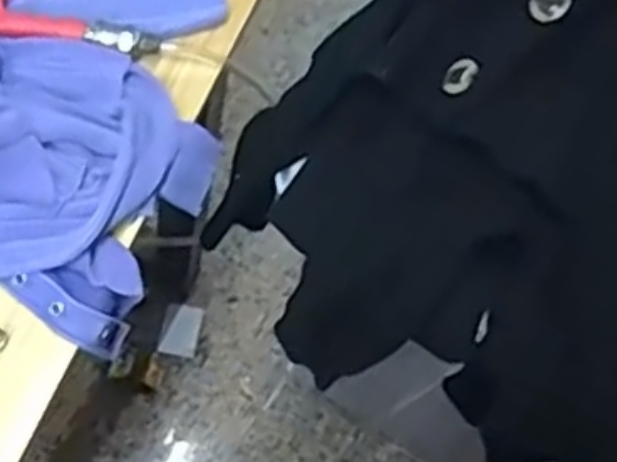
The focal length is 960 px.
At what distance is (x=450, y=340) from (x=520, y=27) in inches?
9.15

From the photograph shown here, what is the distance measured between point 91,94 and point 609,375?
1.331ft

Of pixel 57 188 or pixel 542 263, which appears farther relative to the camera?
pixel 542 263

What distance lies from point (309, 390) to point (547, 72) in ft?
2.44

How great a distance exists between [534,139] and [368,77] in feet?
0.42

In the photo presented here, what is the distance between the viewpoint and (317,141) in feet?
2.48

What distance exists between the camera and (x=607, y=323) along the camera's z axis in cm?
69.2

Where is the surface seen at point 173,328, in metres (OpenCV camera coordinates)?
(-0.194, 0.141, 1.368)

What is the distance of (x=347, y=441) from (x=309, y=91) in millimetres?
712

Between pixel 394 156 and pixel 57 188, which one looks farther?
pixel 394 156

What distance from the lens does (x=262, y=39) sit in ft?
5.16

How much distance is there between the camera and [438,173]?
750mm

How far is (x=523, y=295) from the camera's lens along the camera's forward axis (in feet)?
2.36

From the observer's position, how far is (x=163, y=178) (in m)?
0.67

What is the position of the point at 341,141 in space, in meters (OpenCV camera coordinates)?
(0.023, -0.068, 0.754)

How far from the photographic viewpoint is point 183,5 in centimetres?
72.2

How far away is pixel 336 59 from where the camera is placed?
76.3cm

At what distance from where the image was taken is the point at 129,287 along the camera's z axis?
66.8 cm

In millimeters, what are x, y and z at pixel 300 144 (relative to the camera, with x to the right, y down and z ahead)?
(-8, -67, 765)

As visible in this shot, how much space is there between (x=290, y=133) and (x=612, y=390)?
298 mm
